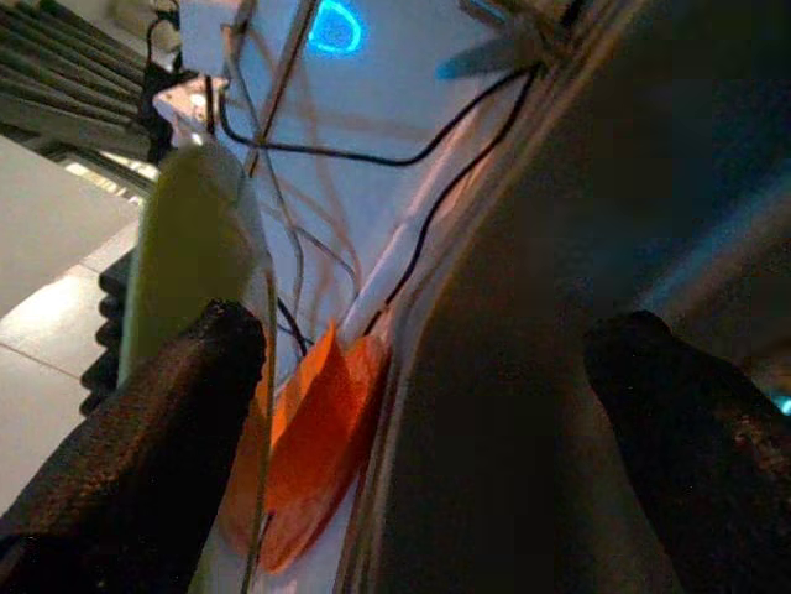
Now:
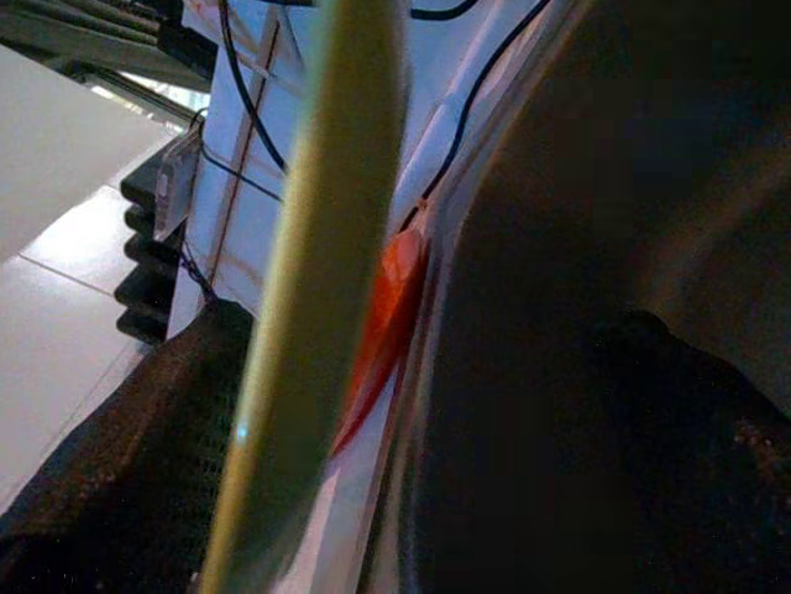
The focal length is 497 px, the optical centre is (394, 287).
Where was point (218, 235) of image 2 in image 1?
hidden
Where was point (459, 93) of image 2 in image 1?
[418, 214]
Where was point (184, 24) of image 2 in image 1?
[173, 142]
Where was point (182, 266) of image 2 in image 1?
hidden
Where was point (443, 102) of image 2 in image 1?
[404, 221]
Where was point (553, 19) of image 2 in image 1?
[496, 168]
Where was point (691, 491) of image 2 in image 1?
on the gripper
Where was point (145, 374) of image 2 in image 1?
on the gripper
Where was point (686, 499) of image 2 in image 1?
on the gripper
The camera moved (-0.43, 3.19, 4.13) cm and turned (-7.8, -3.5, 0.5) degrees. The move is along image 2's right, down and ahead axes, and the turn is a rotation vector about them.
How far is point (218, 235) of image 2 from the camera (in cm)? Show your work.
In image 1: hidden, so can't triangulate
Estimated depth ≈ 61.3 cm
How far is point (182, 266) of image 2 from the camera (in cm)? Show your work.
In image 1: hidden, so can't triangulate
Estimated depth ≈ 63.7 cm
